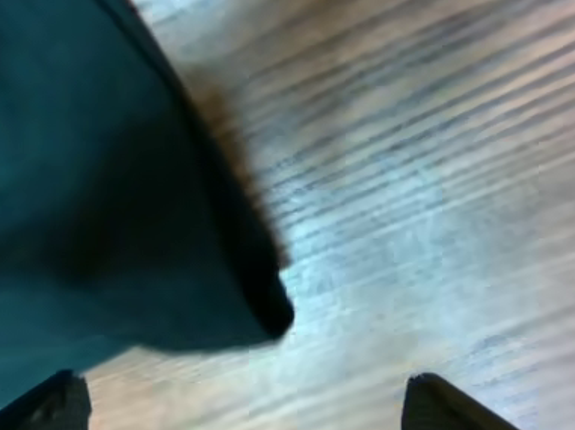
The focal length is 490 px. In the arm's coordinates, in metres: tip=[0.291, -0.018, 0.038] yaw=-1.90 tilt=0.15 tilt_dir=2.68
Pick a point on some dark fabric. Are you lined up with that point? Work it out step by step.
Dark fabric: at (15, 233)
Spot straight below the gripper: (248, 250)
Gap right in the image ≈ -0.065 m
Gap up in the image ≈ 0.003 m
Image right, in the arm's axes = (cos(yaw), sin(yaw)) = (cos(-1.90), sin(-1.90)) = (-0.323, -0.946)
Image up, in the arm's axes = (-sin(yaw), cos(yaw)) = (0.946, -0.323)
Move = gap right · image right + gap up · image up = -0.065 · (-0.323, -0.946) + 0.003 · (0.946, -0.323) = (0.024, 0.061) m
New position = tip + move = (0.291, -0.018) + (0.024, 0.061) = (0.315, 0.043) m
Length of the move = √(0.024² + 0.061²) = 0.066 m
Lined up (within 0.02 m)? 0.066 ≥ 0.02, so no
